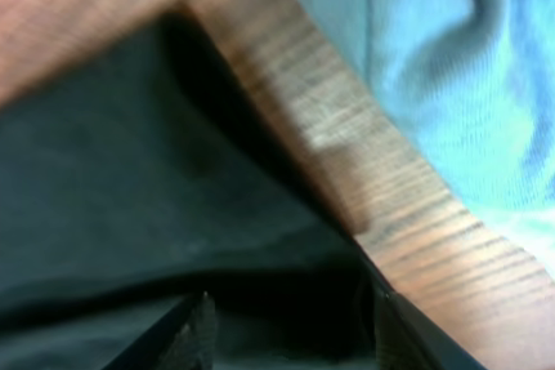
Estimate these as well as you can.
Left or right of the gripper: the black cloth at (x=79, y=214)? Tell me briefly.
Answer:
From what I can see, left.
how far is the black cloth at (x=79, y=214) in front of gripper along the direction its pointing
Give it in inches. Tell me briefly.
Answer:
2.3 in in the pointing direction.
